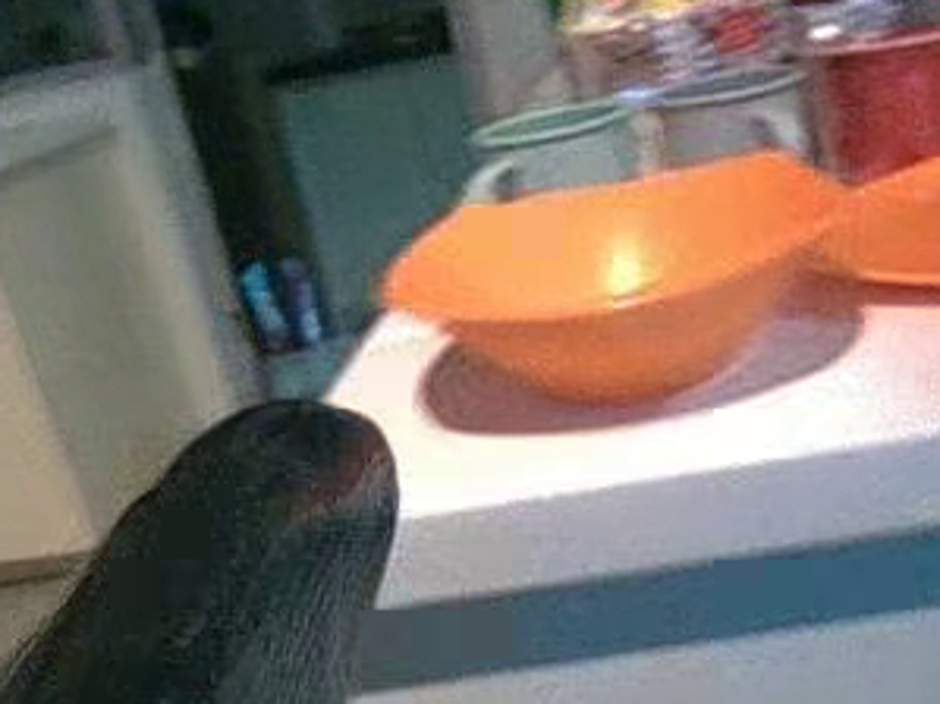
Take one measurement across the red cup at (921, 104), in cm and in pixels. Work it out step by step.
Real size ≈ 6.9 cm
Opposite edges: (907, 32), (932, 155)
Apparent size = sqrt((932 - 907)^2 + (155 - 32)^2) = 126 px
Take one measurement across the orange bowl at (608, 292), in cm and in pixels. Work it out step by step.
Real size ≈ 12.8 cm
Opposite edges: (440, 323), (808, 257)
Apparent size = sqrt((808 - 440)^2 + (323 - 257)^2) = 374 px
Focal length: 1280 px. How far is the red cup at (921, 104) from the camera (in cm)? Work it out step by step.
Distance = focal length * real size / apparent size = 1280 * 6.9 / 126 = 70.1 cm
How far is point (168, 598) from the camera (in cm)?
7.0
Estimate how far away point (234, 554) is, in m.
0.074
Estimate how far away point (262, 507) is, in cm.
8.0
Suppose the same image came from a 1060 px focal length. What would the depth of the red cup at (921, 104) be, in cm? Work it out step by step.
Distance = focal length * real size / apparent size = 1060 * 6.9 / 126 = 58.0 cm
